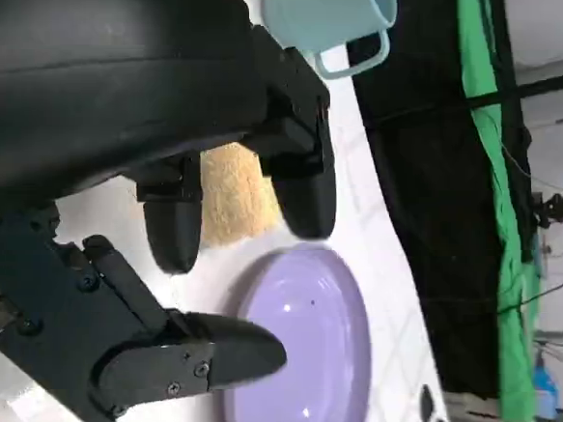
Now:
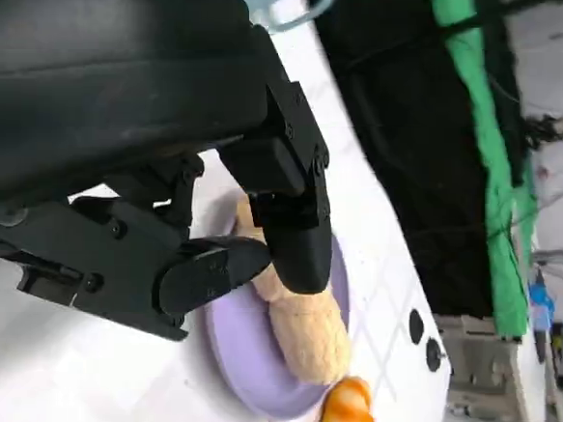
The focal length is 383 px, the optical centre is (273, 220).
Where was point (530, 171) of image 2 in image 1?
[536, 248]
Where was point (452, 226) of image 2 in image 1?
[462, 297]
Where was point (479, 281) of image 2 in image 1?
[485, 358]
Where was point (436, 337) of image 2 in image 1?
[444, 418]
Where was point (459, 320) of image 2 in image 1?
[461, 398]
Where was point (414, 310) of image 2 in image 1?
[425, 386]
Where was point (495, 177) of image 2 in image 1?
[510, 250]
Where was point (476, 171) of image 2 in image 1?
[492, 242]
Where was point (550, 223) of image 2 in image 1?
[551, 302]
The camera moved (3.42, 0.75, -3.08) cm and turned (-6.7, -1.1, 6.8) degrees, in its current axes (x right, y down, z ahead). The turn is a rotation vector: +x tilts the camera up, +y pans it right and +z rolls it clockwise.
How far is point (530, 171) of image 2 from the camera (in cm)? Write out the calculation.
Match in image 1: (536, 248)
Lens distortion: small
Corrected for the turn = (536, 248) rotated by (6.7, 1.1, -6.8) degrees = (547, 171)
Parallax in x = 547 - 530 = 17 px
Pixels from centre = 547 - 273 = 274 px
Depth = (focal length × move right - pixels from centre × move ahead) / parallax = (383 × 3.42 - 274 × (-3.08)) / 17 = (1309.86 - (-843.92)) / 17 = 2153.78 / 17 = 126.7 cm
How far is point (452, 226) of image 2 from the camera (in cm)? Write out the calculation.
Match in image 1: (462, 297)
Lens distortion: small
Corrected for the turn = (462, 297) rotated by (6.7, 1.1, -6.8) degrees = (474, 229)
Parallax in x = 474 - 452 = 22 px
Pixels from centre = 474 - 273 = 201 px
Depth = (focal length × move right - pixels from centre × move ahead) / parallax = (383 × 3.42 - 201 × (-3.08)) / 22 = (1309.86 - (-619.08)) / 22 = 1928.94 / 22 = 87.7 cm
